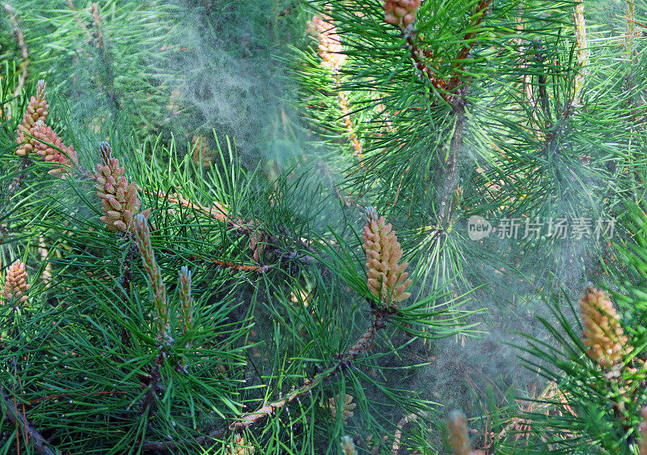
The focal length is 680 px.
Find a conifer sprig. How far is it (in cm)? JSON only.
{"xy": [154, 278], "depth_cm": 32.2}
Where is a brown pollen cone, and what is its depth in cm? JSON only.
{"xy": [384, 261], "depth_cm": 37.2}
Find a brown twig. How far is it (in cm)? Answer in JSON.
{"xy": [291, 396], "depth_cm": 42.1}
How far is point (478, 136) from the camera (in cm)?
48.9
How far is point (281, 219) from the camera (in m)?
0.520
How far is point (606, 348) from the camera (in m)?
0.331
